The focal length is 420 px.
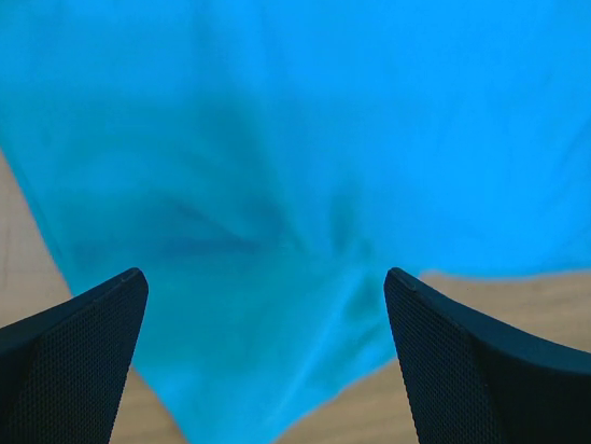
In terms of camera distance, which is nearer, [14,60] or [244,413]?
[14,60]

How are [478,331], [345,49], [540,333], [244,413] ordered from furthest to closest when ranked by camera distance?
[540,333]
[244,413]
[345,49]
[478,331]

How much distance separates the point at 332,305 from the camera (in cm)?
22.9

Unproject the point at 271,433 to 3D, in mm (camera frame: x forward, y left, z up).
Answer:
(240, 14, -122)

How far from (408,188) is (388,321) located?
7.8 centimetres

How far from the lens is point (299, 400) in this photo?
0.24 m

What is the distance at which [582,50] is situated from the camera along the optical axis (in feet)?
0.77

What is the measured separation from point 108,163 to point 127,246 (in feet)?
0.13

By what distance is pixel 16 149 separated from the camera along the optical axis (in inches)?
6.55

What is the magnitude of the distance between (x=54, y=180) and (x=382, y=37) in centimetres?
16.0

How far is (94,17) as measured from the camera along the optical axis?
0.16 meters

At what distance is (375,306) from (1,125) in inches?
7.80

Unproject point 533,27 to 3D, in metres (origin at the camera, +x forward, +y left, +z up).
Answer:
(0.221, -0.123, 0.100)

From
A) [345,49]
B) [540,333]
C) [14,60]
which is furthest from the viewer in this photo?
[540,333]

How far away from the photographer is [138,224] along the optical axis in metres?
0.19

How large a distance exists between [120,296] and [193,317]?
3.46 inches

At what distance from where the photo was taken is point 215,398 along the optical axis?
224 mm

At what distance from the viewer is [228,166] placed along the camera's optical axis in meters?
0.19

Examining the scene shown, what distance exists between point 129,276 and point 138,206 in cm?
5.9

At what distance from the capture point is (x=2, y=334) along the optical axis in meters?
0.09

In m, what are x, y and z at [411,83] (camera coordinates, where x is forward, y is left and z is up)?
(0.208, -0.057, 0.068)

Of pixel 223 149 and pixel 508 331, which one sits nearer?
pixel 508 331

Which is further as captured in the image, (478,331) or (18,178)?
(18,178)
